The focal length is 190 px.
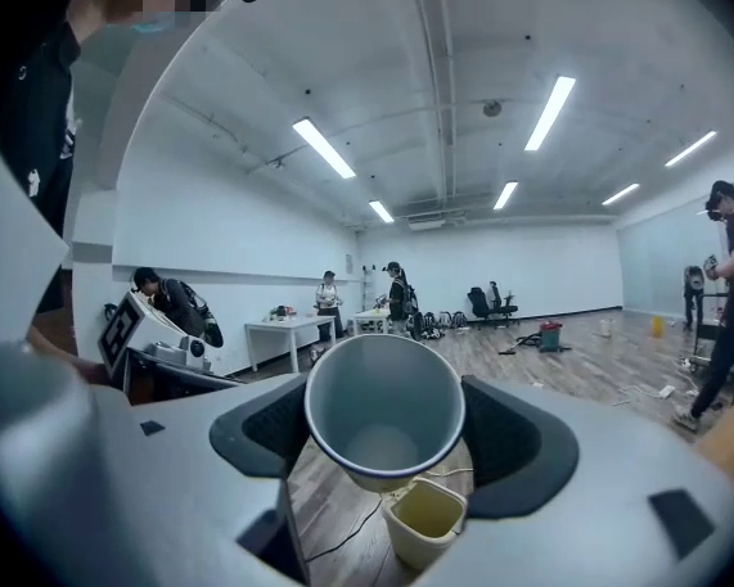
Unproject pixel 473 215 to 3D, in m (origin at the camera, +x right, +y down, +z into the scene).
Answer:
(2.965, -2.179, 4.682)

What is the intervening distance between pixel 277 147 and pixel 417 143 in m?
2.310

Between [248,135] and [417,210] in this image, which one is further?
[417,210]

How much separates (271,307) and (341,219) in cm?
336.8

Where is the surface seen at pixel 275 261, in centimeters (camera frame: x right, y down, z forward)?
(-167.9, -57.1, 338.0)

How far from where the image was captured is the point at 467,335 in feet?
13.822

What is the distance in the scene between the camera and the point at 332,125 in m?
2.189

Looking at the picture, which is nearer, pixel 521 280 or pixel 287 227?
pixel 287 227

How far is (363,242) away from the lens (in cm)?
673.1

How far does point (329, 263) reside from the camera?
5033mm

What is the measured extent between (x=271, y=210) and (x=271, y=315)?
1.899 m

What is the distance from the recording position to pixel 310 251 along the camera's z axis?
4.301 meters

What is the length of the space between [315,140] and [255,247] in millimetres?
1948

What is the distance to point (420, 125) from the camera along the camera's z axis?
227.3cm

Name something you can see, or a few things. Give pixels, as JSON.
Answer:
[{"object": "cup", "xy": [384, 403]}, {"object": "bin", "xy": [426, 519]}]

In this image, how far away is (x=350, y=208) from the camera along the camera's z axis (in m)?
5.090

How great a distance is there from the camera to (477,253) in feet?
17.107

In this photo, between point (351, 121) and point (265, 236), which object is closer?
point (351, 121)
